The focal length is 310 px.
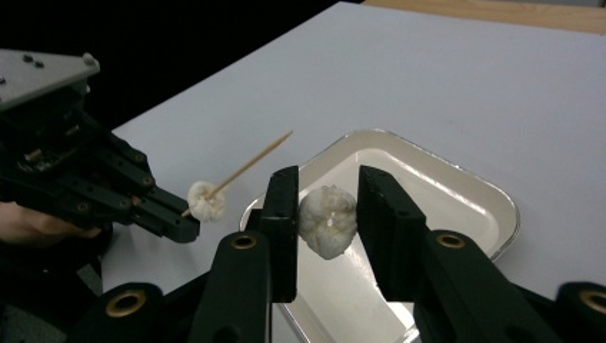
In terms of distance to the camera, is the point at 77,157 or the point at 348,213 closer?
the point at 348,213

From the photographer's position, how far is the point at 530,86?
0.280 metres

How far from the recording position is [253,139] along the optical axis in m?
0.361

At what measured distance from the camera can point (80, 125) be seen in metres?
0.219

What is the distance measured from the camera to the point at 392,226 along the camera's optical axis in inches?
2.84

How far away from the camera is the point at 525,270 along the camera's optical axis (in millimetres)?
178

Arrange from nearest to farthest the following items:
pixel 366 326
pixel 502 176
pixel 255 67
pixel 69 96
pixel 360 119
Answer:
pixel 366 326, pixel 69 96, pixel 502 176, pixel 360 119, pixel 255 67

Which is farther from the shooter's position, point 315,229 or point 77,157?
point 77,157

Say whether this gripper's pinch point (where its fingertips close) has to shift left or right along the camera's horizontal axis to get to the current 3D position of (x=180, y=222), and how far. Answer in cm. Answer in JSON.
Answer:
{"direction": "left", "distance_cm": 9.2}

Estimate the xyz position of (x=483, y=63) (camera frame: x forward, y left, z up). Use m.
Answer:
(0.325, -0.191, 0.113)

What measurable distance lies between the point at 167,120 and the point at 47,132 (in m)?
0.279

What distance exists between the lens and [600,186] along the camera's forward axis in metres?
0.198

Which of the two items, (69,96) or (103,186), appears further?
(103,186)

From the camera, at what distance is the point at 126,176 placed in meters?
0.220

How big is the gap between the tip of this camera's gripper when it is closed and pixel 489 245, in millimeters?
138

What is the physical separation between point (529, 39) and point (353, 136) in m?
0.232

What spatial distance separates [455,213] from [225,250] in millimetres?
191

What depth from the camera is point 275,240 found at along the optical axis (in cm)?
7.5

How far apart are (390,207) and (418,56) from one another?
0.357 metres

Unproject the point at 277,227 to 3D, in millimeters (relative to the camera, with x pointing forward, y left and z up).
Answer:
(74, 6, -14)

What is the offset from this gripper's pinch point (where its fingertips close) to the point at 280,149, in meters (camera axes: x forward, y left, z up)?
(0.218, 0.032, 0.030)

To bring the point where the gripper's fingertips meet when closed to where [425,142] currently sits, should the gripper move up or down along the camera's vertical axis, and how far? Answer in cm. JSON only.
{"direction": "up", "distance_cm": 3.2}

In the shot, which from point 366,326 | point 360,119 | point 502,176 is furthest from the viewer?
point 360,119

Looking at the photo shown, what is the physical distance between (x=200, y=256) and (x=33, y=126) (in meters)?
0.146

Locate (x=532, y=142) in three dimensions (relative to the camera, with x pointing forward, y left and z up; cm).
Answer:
(23.7, -17.7, 2.2)

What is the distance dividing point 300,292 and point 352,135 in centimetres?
14.2

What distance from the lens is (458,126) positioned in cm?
27.4
